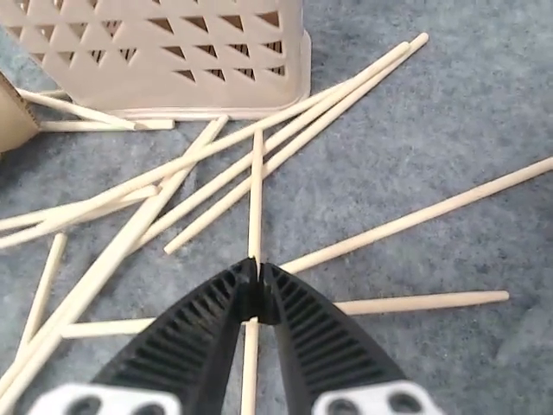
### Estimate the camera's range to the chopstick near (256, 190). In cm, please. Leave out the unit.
20.0

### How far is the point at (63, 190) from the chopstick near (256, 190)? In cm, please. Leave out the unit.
11.2

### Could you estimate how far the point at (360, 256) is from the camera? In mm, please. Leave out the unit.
187

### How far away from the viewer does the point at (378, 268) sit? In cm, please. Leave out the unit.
18.4

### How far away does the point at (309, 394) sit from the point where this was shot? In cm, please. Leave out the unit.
8.0

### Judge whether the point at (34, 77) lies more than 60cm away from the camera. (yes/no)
no

